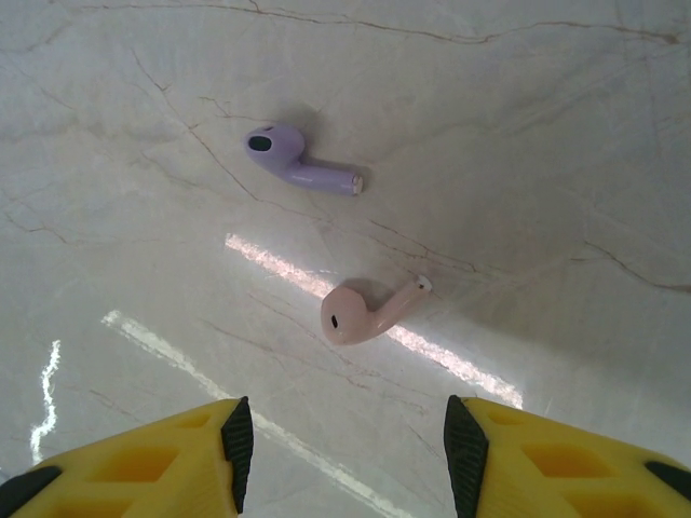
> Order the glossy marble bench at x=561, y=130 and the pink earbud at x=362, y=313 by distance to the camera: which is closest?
the glossy marble bench
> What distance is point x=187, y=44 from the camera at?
roughly 12.3 centimetres
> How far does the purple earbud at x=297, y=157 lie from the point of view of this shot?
roughly 11.4 centimetres
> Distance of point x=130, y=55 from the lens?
roughly 13.0 centimetres
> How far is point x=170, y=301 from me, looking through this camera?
roughly 15.1 centimetres
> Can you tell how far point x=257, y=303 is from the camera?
roughly 13.8 centimetres
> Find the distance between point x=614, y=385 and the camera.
roughly 10.7 centimetres
